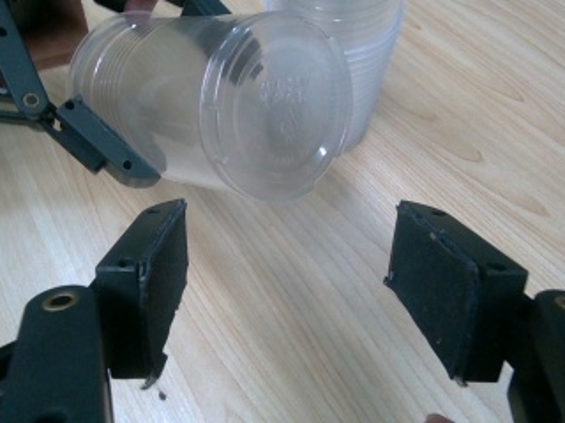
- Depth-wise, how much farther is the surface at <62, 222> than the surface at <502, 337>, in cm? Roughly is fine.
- Around 17 centimetres
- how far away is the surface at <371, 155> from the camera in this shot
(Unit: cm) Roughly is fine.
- Around 27 centimetres
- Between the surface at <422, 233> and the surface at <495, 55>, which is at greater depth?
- The surface at <495, 55>
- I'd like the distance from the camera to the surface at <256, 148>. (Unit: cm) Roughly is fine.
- Around 10 centimetres
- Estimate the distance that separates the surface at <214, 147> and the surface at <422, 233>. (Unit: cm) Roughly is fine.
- Around 5 centimetres
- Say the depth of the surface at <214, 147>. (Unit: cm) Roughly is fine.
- Around 10 centimetres
